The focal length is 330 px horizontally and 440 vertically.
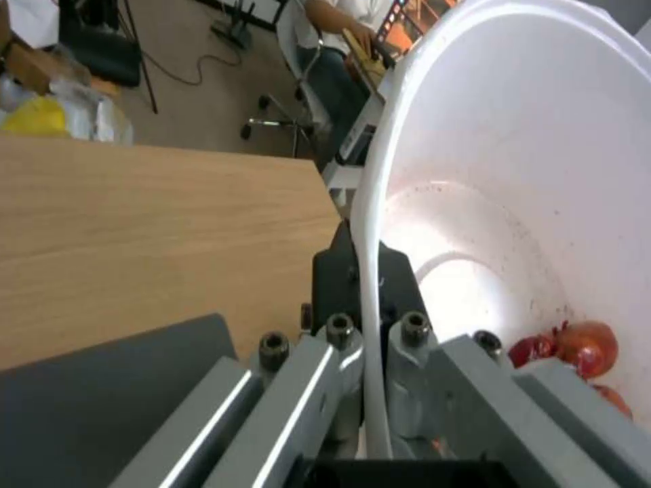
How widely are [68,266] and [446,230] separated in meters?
0.434

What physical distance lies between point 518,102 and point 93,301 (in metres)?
0.461

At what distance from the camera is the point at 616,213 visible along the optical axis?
8.41 inches

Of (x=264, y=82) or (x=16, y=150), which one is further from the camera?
(x=264, y=82)

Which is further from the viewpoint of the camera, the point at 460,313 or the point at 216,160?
the point at 216,160

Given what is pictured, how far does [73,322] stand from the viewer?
372mm

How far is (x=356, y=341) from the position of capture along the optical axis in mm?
100

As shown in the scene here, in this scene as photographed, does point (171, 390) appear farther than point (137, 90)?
No

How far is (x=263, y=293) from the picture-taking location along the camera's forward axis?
54.4 cm

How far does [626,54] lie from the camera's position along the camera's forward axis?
0.185 meters

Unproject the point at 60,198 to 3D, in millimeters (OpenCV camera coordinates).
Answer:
(-353, -47, 432)

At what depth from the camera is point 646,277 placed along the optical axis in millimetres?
209

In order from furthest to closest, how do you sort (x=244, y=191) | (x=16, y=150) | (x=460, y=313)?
1. (x=244, y=191)
2. (x=16, y=150)
3. (x=460, y=313)

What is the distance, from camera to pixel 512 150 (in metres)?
0.227

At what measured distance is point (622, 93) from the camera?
0.194m

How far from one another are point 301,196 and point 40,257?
18.15 inches

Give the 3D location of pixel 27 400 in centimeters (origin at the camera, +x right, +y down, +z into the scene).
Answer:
(-29.2, 11.3, 31.8)

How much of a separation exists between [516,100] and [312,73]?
176.6cm

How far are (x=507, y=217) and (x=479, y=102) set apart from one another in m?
0.071

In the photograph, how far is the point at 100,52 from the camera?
1.575m

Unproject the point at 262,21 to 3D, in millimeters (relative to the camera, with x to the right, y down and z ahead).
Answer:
(-570, -1544, 2990)

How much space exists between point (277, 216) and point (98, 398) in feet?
1.251

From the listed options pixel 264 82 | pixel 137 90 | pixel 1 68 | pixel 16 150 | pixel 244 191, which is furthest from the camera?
pixel 264 82
